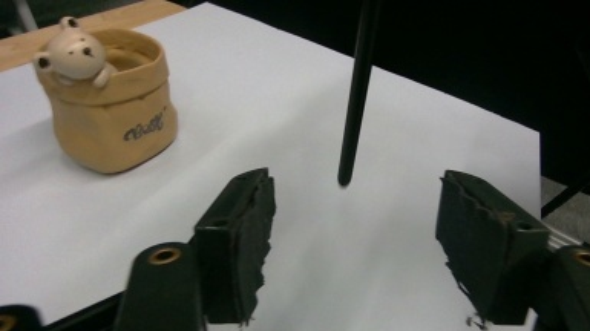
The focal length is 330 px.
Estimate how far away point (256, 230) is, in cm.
8.6
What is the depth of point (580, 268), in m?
0.063
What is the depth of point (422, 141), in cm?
35.4
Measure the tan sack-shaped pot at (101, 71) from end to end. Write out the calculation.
Physical span ~ 9.4 cm
Edge pixels: (91, 34), (131, 166)
Span in pixels = sqrt((131 - 91)**2 + (166 - 34)**2) = 138 px
